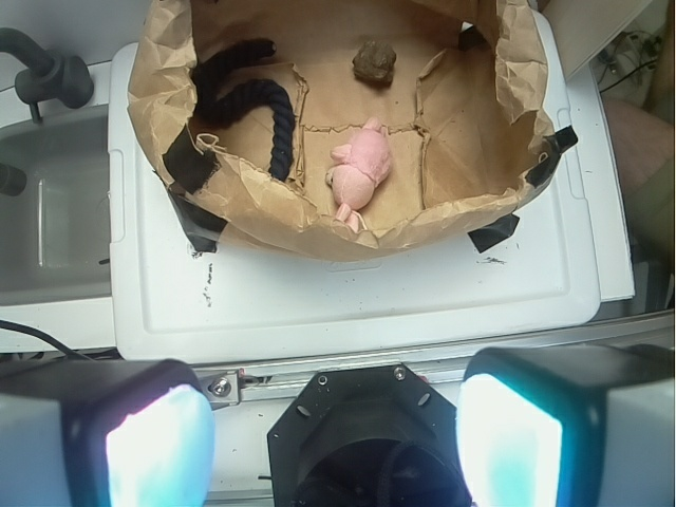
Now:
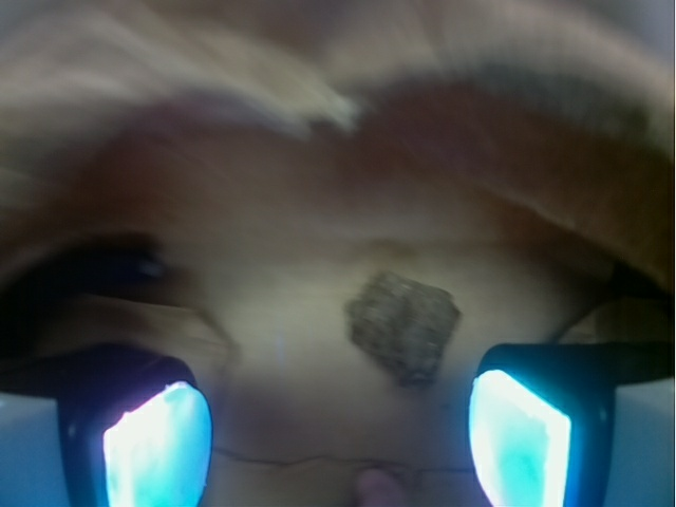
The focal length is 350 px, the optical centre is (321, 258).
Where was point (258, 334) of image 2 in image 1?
[315, 78]
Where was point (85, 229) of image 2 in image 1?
[241, 35]
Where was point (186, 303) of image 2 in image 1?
[283, 68]
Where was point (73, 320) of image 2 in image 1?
[233, 79]
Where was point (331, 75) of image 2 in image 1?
out of view
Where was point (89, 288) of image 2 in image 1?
[242, 62]
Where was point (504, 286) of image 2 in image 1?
[415, 51]
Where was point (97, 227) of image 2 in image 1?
[246, 34]
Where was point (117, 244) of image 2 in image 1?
[254, 42]
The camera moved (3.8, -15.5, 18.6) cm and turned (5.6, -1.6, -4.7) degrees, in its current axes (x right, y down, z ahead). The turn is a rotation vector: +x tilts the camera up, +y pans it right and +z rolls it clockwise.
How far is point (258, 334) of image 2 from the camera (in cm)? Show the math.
Same point in image 1: (315, 78)
Lens distortion: small
With the camera's turn undone = (315, 78) rotated by (-5.6, 1.6, 4.7) degrees = (338, 120)
Shift in y = 120 - 334 = -214 px
Pixels from centre = 120 - 258 = -138 px
Depth = (focal length * move down - pixels from centre * move ahead) / shift = (350 * (-15.5) - (-138) * 18.6) / (-214) = (-5425 - (-2566.8)) / (-214) = -2858.2 / (-214) = 13.4 cm
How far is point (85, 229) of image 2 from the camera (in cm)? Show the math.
Same point in image 1: (241, 35)
Lens distortion: too large to triangulate
Depth ~ 11.8 cm
